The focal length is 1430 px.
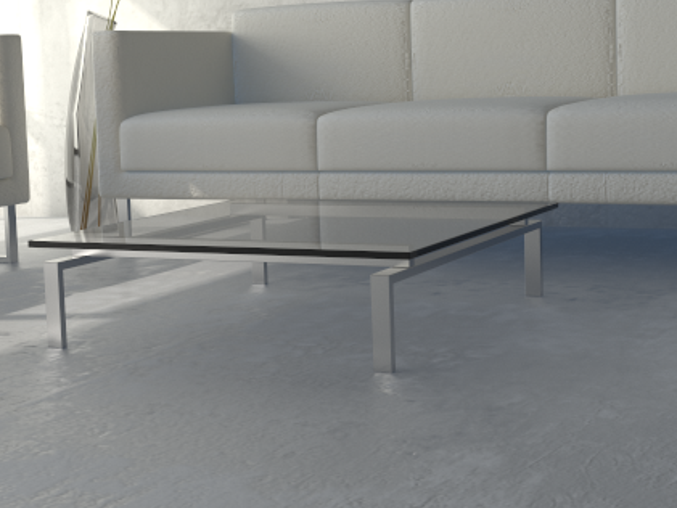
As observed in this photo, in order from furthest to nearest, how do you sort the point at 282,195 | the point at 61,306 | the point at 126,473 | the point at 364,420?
the point at 282,195
the point at 61,306
the point at 364,420
the point at 126,473

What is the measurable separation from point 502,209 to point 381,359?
636 mm

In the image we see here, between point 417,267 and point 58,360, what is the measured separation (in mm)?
624

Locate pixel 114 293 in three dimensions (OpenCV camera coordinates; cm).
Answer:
(-49, 9, 311)

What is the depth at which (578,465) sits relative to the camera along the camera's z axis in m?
1.70

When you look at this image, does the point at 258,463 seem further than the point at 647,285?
No

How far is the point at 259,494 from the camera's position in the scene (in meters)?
1.61

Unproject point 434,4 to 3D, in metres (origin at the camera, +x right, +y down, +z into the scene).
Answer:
(0.26, -0.68, 3.91)

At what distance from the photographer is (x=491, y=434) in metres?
1.85

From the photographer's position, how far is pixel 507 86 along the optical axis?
3846 mm

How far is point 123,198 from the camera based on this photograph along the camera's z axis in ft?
12.2

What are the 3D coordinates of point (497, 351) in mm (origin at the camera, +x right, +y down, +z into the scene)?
(260, 160, 2373)

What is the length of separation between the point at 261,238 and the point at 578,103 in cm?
107

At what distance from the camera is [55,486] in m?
1.66

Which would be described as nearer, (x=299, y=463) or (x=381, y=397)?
(x=299, y=463)

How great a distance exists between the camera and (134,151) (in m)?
3.67

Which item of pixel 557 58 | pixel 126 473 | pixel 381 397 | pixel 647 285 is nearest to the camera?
pixel 126 473

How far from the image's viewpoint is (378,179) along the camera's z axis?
11.1 feet

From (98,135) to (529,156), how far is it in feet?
3.85

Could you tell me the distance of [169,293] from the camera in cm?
308

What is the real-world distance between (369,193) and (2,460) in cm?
175

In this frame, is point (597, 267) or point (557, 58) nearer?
point (597, 267)

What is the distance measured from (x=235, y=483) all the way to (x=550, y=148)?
1.72 m
